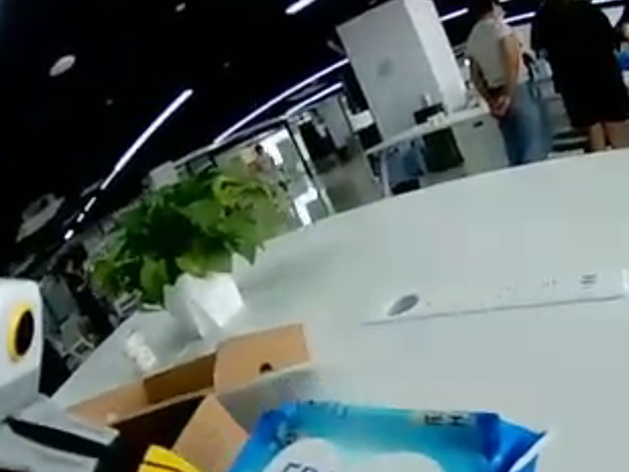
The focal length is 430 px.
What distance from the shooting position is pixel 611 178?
59.1cm

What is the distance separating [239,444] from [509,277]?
1.060ft

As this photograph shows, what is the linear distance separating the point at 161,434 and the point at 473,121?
10.121 feet

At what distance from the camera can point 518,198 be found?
2.219 feet

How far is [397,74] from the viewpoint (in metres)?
5.44

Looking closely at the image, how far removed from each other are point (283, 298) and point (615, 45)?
97.58 inches

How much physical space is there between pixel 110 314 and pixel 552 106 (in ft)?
16.84

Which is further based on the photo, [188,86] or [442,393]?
[188,86]

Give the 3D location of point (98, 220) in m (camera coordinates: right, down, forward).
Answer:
(-3.268, -0.455, 5.935)

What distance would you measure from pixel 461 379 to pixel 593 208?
1.204 feet

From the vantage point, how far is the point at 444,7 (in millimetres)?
5676

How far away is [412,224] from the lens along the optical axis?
798 mm

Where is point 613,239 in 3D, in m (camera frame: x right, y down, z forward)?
(0.328, -0.015, 0.401)

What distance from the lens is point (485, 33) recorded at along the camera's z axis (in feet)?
7.63

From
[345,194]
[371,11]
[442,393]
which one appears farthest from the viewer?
[345,194]

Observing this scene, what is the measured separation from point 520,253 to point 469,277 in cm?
7.1

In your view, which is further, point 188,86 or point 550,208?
point 188,86

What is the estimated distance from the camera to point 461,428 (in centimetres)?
12.7

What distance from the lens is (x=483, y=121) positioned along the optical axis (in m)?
2.88

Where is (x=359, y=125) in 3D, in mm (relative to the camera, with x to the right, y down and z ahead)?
(553, -1612, 6086)

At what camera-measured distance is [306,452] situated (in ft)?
0.56

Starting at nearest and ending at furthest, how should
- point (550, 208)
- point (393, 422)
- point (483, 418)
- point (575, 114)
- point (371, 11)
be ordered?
point (483, 418) → point (393, 422) → point (550, 208) → point (575, 114) → point (371, 11)

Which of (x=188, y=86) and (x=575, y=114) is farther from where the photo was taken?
(x=188, y=86)
